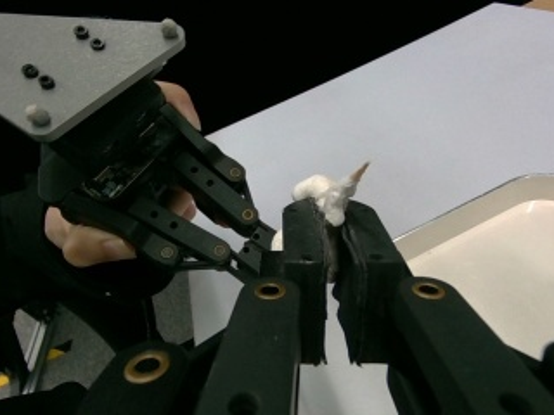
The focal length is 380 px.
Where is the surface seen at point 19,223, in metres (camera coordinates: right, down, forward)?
(-0.170, 0.011, 0.255)

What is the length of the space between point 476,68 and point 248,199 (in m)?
0.362

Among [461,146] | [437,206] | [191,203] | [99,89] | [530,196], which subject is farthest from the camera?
[461,146]

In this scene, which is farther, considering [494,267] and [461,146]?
[461,146]

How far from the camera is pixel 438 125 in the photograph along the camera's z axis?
1.168 feet

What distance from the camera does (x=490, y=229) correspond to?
24.5 cm

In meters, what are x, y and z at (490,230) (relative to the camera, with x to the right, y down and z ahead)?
(0.142, 0.016, 0.243)

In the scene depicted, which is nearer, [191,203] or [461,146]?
[191,203]

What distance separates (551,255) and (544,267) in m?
0.011

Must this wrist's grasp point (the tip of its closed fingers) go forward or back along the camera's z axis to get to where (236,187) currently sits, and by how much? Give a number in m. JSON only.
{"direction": "forward", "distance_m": 0.068}

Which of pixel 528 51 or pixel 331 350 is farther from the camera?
pixel 528 51

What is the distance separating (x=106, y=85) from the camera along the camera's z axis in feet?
0.402

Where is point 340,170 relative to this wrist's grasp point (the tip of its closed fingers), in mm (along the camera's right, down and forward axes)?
(47, -42, 246)

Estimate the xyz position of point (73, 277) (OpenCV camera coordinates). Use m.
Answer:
(-0.130, 0.045, 0.246)

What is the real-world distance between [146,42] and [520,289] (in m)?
0.223

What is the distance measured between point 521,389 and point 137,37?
13.9 centimetres

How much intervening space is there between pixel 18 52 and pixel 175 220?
0.080 m

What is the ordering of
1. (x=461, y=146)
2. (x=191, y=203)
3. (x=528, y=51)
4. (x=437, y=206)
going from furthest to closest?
(x=528, y=51) > (x=461, y=146) > (x=437, y=206) > (x=191, y=203)

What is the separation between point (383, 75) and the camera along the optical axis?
480 mm

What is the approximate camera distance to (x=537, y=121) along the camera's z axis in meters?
0.309

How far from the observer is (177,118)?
0.579ft

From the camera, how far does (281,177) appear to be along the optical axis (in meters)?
0.385

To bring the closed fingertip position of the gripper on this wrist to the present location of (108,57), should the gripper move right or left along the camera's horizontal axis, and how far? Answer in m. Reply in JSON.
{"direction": "left", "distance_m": 0.069}

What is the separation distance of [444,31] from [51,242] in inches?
21.04

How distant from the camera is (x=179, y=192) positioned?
0.204m

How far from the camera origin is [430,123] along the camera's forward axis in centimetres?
36.2

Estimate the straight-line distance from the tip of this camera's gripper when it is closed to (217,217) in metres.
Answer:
0.085
